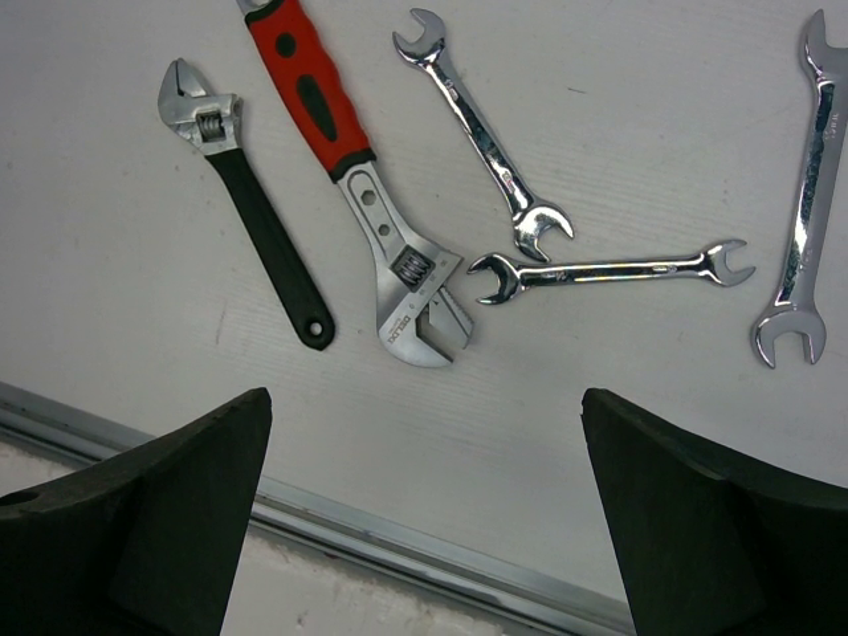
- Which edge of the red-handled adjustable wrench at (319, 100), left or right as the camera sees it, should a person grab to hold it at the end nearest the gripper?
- Right
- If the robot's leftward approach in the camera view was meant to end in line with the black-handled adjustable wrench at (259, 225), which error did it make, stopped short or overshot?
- Stopped short
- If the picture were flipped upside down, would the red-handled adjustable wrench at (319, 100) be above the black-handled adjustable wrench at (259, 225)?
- No
